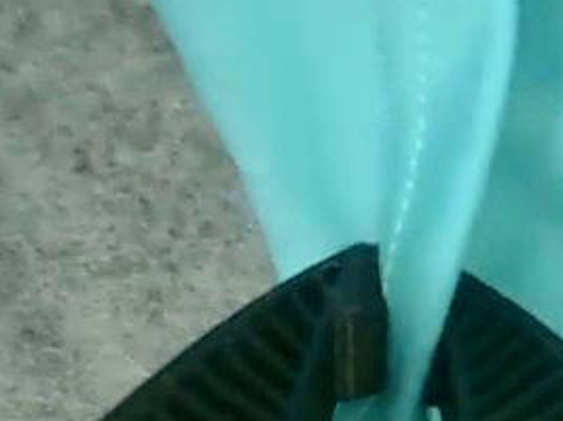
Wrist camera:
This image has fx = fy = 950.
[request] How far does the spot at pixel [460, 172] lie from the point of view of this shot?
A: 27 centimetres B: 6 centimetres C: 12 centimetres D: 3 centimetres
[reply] C
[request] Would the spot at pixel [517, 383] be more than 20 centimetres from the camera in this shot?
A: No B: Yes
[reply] A
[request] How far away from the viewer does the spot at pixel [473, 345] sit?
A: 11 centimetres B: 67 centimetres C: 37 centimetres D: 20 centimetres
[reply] A
